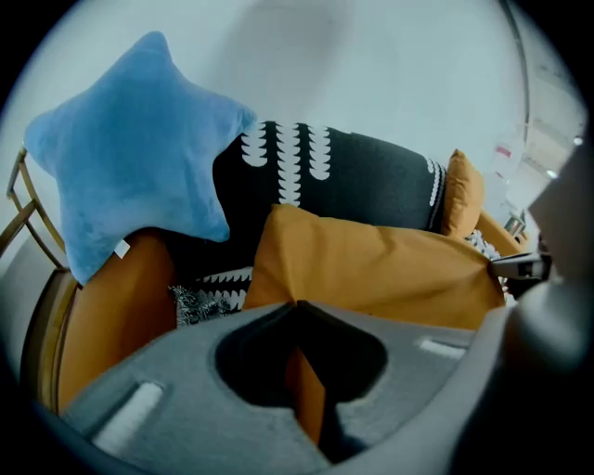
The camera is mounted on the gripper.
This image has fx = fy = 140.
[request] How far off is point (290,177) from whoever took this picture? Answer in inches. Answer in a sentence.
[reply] Point (290,177) has a depth from the camera of 10.3 inches.
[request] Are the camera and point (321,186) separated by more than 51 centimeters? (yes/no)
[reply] No.
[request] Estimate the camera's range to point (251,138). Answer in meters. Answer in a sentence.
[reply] From the lens, point (251,138) is about 0.215 meters away.
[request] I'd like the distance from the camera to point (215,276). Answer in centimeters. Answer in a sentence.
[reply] From where the picture was taken, point (215,276) is about 29.6 centimeters away.
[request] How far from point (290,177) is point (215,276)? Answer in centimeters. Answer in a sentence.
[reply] The distance separating point (215,276) and point (290,177) is roughly 27.8 centimeters.
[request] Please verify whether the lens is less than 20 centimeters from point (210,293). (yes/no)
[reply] No.
